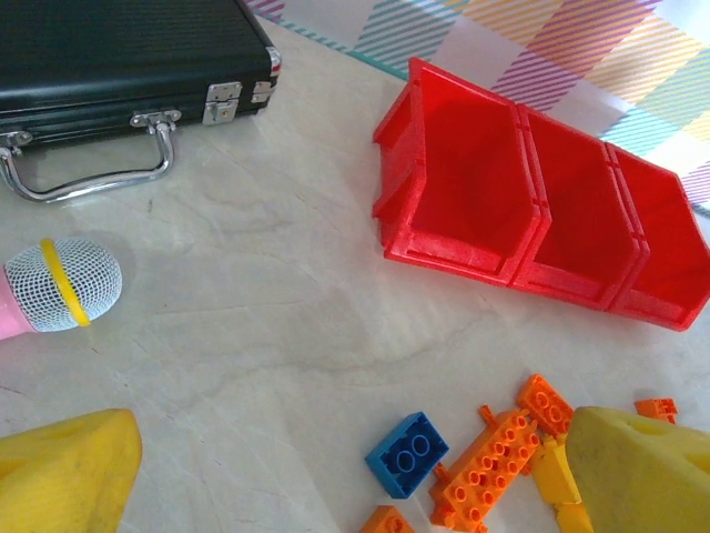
(1) In a Ken Burns effect going from the blue brick at (407,454) to the orange brick at (548,408), does the view drift right or left?
Solution: right
(2) Which side of the orange brick at (548,408), right or left from the camera's view, is nearer to the blue brick at (407,454) for a hand to reach in?
Solution: left
